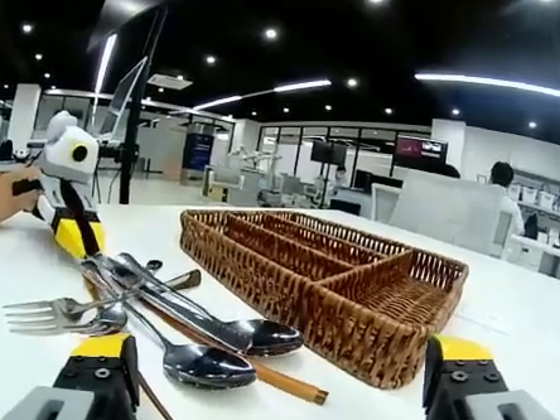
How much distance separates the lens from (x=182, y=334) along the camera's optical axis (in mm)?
177

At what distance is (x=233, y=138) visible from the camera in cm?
528.2

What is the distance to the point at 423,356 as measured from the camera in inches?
5.66

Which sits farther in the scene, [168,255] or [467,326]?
[168,255]

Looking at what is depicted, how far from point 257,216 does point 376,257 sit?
0.735 feet

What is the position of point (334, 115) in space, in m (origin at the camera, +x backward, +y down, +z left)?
(-5.253, -1.981, -1.143)

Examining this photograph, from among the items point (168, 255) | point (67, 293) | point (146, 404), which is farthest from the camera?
point (168, 255)

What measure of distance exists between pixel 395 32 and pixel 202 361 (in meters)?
3.481

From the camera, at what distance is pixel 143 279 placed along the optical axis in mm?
212

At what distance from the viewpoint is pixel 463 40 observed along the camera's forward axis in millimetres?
2007

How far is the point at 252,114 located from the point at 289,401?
570.6 centimetres

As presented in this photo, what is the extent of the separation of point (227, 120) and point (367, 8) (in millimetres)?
3762

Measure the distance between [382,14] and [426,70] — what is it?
1.216 m

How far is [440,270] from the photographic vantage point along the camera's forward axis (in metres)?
0.330

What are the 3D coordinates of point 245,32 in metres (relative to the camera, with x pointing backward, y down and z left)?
(-3.081, -2.471, 0.469)

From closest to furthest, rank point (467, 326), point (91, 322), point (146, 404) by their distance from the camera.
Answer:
point (146, 404)
point (91, 322)
point (467, 326)

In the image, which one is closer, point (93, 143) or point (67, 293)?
point (67, 293)

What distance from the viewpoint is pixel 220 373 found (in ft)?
0.407

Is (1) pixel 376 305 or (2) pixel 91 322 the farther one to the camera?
(1) pixel 376 305

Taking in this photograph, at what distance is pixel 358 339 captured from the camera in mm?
159

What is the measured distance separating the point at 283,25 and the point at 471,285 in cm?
353.4

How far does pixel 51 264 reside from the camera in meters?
0.211

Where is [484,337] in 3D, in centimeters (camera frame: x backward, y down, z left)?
(-21.3, 14.3, -23.8)
